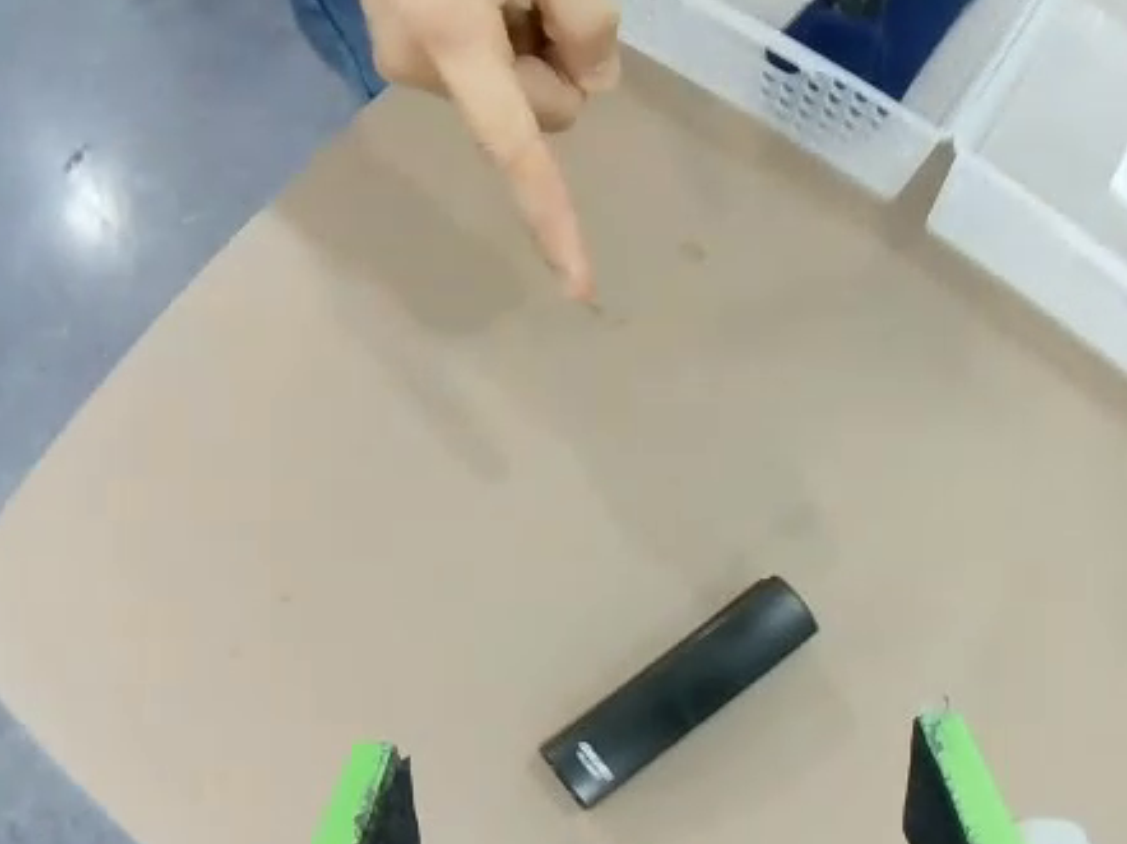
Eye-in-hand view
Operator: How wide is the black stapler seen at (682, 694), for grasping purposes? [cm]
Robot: It measures about 2.9cm.
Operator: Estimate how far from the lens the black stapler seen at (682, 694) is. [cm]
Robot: I'd estimate 33.3cm.
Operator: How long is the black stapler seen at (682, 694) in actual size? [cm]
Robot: It comes to about 11.2cm.
